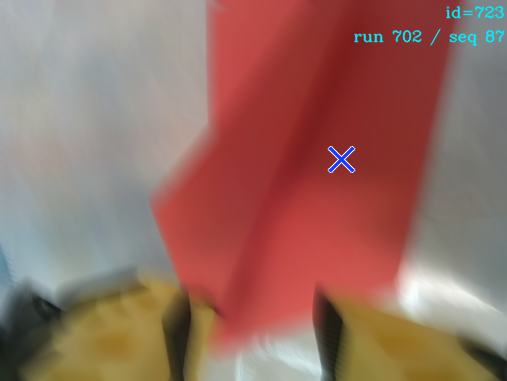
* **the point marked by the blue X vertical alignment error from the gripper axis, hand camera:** Up 1.3 inches
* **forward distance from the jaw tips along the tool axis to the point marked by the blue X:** 1.5 inches
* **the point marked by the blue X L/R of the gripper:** Right
